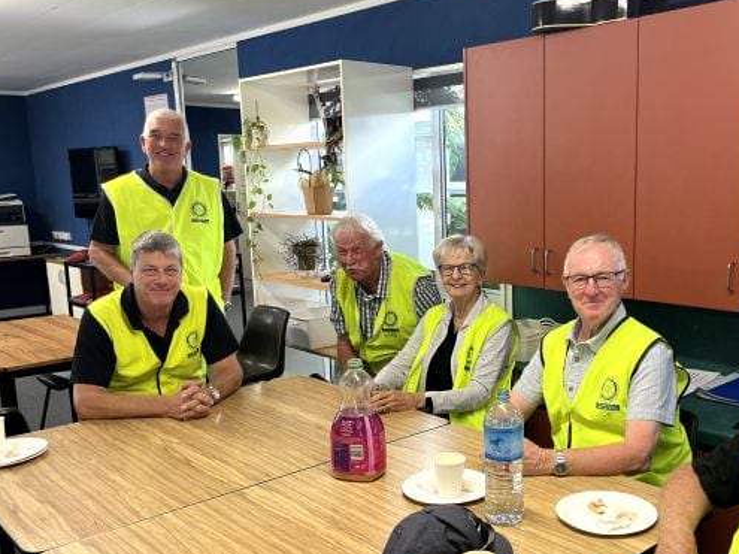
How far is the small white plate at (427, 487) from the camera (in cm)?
172.3
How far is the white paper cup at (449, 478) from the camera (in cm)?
167.4
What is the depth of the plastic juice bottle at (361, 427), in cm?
179.5
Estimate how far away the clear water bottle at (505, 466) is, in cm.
159.6
